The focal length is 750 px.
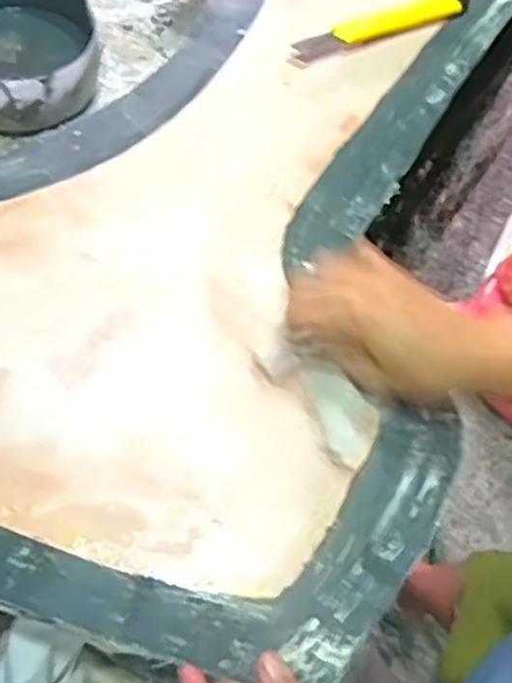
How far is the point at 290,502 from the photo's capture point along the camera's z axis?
0.48 metres

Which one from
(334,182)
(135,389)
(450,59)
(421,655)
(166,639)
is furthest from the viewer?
(421,655)

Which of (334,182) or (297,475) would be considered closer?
(297,475)

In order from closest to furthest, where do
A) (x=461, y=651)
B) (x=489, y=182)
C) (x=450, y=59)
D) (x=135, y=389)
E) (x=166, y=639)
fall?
1. (x=166, y=639)
2. (x=135, y=389)
3. (x=450, y=59)
4. (x=461, y=651)
5. (x=489, y=182)

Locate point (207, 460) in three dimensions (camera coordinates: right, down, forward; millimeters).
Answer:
(-31, 75, 483)

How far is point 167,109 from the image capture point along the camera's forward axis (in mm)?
615

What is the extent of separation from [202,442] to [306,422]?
0.07 meters

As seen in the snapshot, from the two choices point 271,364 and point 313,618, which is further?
point 271,364

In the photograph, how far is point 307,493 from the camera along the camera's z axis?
0.48 metres

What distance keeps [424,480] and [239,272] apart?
194mm

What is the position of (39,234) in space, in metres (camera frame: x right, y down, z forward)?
(-0.158, -0.078, 0.543)

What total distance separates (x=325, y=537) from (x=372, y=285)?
6.24 inches

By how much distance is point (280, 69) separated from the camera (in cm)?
63.2

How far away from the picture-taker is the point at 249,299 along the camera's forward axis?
21.37 inches

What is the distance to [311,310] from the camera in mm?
474

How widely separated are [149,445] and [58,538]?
7.7 cm

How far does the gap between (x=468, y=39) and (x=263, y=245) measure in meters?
0.30

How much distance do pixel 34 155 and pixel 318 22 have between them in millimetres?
281

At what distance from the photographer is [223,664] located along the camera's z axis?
1.451ft

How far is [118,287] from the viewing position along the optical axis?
53.0 centimetres

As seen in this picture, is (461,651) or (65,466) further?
(461,651)

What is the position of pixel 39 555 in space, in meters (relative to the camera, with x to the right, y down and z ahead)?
(-0.129, 0.127, 0.456)

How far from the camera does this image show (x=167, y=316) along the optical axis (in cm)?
52.6
